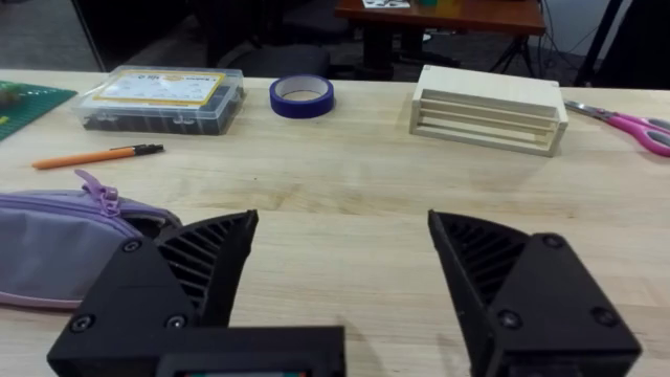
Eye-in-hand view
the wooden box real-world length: 18 cm.
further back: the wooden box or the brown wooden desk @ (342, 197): The wooden box.
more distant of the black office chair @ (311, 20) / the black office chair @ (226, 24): The black office chair @ (311, 20).
